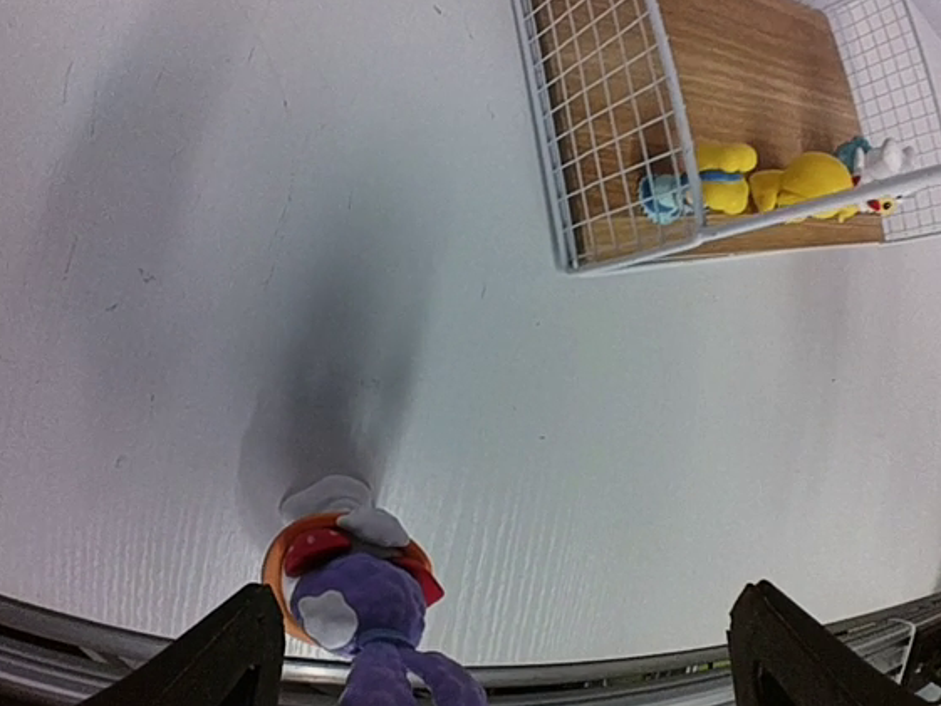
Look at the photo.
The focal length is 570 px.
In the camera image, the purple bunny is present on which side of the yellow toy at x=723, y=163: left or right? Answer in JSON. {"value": "left"}
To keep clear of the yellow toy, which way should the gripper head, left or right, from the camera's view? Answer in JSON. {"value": "left"}
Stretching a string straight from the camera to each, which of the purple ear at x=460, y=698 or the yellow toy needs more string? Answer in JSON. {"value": "the yellow toy"}
